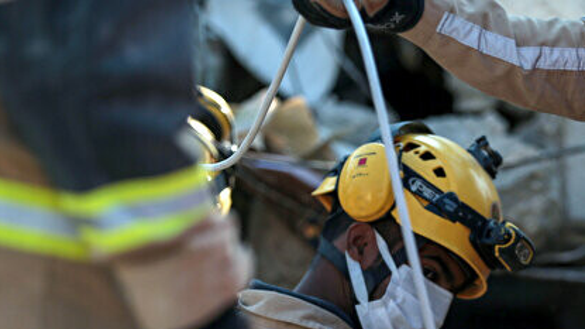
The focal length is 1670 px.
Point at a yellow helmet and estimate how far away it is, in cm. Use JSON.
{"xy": [433, 199], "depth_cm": 259.6}
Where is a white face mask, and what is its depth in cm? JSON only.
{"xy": [395, 309], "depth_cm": 252.8}
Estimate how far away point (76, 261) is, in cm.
169.4
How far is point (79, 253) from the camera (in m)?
1.692
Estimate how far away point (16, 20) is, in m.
1.633
